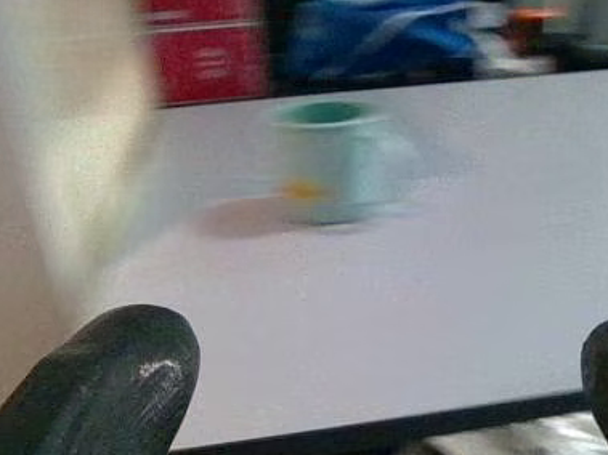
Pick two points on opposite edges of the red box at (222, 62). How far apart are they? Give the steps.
Actual size ≈ 14.8 cm
Edge pixels: (158, 67), (263, 59)
Size in pixels = √((263 − 158)² + (67 − 59)²) = 105 px
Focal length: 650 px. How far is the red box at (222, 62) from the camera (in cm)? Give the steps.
Distance = focal length × actual size ÷ size in pixels = 650 × 14.8 ÷ 105 = 91.6 cm
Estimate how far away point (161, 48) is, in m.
0.901
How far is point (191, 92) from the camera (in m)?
0.929
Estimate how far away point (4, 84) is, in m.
0.351
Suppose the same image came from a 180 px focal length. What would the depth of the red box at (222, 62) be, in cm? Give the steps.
Distance = focal length × actual size ÷ size in pixels = 180 × 14.8 ÷ 105 = 25.4 cm
